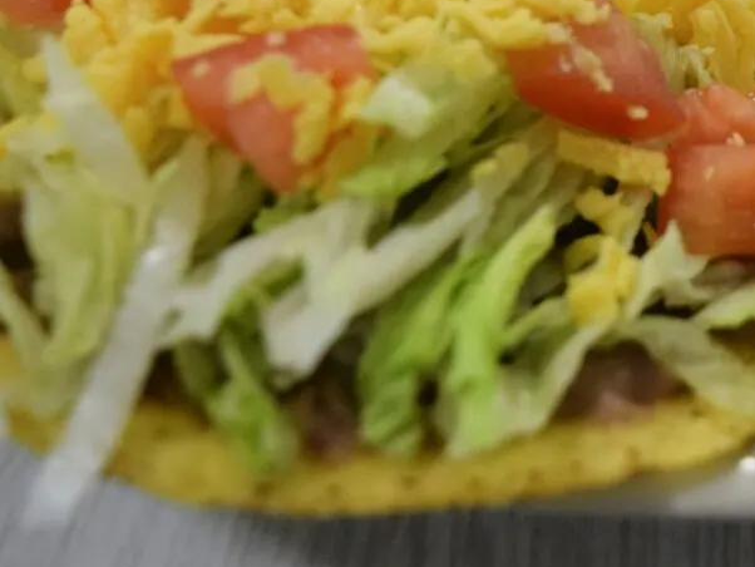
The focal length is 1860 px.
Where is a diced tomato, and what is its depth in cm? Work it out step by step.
Pixel: (258, 111)
Endpoints: (207, 128), (359, 35)
Apparent size = sqrt((359 - 207)^2 + (128 - 35)^2) = 178 px
Real size ≈ 2.0 cm
Distance = focal length * real size / apparent size = 1860 * 2.0 / 178 = 20.9 cm
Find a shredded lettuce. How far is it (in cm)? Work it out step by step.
Pixel: (126, 341)
Endpoints: (42, 526), (203, 148)
Apparent size = sqrt((203 - 42)^2 + (526 - 148)^2) = 411 px
Real size ≈ 4.4 cm
Distance = focal length * real size / apparent size = 1860 * 4.4 / 411 = 19.9 cm
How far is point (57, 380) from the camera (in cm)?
20.3
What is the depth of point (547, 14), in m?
0.220
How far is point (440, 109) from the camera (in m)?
0.212
